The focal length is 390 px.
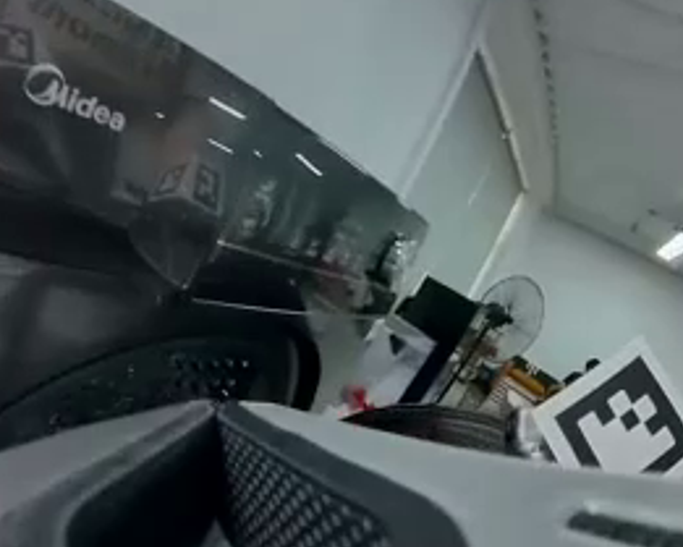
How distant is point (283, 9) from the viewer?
3.414 feet

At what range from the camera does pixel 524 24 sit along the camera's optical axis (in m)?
2.38

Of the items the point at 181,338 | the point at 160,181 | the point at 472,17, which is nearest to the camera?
the point at 160,181

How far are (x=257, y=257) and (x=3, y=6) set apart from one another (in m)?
0.22

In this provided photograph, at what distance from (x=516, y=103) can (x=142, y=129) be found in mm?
3683

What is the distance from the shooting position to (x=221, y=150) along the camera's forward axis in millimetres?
203

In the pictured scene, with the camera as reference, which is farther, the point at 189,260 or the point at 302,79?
the point at 302,79

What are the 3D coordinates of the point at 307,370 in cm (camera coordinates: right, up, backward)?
(-3.6, -11.0, -45.4)

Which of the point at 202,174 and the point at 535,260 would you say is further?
the point at 535,260

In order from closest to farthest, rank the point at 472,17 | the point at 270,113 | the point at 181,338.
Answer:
the point at 270,113 < the point at 181,338 < the point at 472,17

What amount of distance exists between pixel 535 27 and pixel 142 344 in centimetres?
317.7

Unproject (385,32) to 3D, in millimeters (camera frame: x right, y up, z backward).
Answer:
(225, 950, -1466)

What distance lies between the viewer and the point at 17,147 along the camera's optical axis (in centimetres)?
11.8

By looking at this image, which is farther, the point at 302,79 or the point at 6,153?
the point at 302,79

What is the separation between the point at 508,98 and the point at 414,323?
1936mm

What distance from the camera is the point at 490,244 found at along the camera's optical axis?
5.14 m

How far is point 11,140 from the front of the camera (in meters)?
0.12

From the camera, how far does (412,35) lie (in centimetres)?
161.1

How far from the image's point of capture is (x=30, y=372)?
190mm

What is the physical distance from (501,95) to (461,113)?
0.54 m

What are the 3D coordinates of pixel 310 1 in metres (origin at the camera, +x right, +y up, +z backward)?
(-0.054, 0.858, -1.099)

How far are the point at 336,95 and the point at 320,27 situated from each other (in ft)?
0.91

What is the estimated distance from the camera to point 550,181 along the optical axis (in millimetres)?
5232
